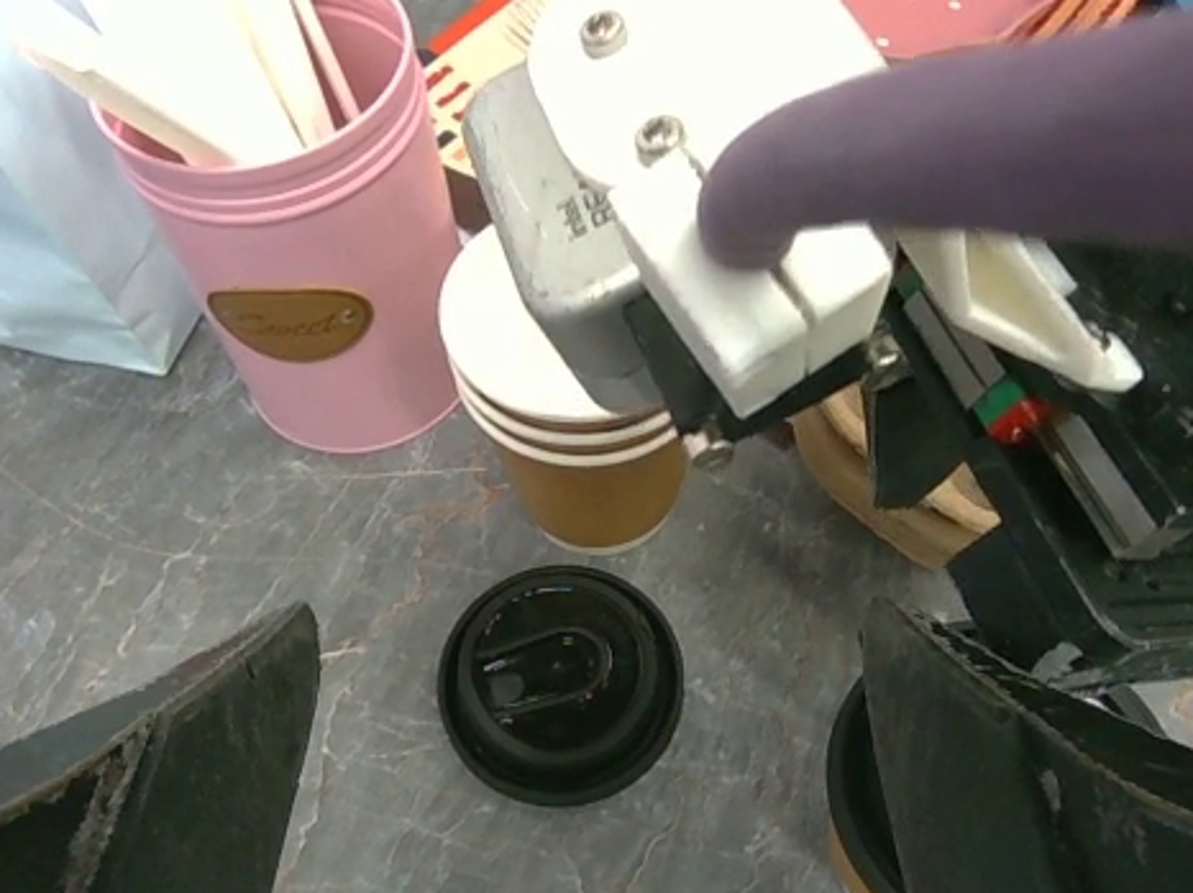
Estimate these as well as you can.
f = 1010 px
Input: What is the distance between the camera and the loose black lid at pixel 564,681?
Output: 35.3 cm
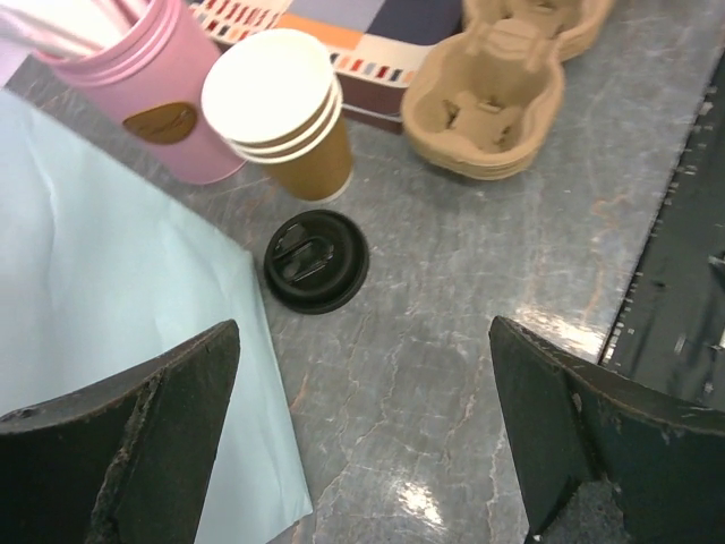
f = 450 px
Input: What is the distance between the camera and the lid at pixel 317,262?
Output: 35.2 cm
